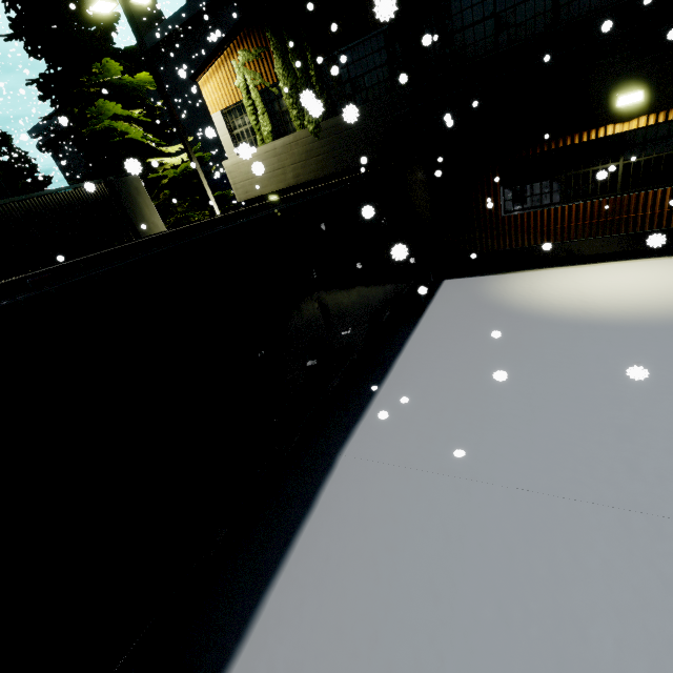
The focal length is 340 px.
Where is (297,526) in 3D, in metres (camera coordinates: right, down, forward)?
(-0.53, 2.54, 4.50)

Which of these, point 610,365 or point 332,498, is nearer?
point 332,498

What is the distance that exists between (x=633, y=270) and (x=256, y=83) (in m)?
12.4

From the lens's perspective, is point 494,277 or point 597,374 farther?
point 494,277

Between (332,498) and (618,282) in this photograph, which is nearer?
(332,498)

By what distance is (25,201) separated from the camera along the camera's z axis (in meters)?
8.00

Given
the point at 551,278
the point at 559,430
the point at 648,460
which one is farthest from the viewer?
the point at 551,278

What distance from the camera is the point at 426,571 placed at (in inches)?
142

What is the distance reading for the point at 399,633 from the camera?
3225mm

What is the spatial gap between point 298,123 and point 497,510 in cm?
1184

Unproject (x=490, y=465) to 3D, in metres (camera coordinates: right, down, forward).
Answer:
(2.05, 1.71, 4.47)

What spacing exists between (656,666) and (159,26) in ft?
126

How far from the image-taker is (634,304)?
720cm

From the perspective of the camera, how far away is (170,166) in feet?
45.0

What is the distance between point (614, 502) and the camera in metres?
3.66

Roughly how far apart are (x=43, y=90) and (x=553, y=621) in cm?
1761

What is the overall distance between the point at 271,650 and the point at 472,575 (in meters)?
2.17

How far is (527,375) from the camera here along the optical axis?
595 centimetres

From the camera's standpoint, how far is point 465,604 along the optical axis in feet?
10.7

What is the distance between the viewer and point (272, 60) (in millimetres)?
10414

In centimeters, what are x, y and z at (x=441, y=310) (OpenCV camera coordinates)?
(292, -72, 941)

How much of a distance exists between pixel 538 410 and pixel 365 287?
11.4 ft

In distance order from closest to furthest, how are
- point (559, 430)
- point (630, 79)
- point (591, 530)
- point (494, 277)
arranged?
point (591, 530) < point (559, 430) < point (630, 79) < point (494, 277)
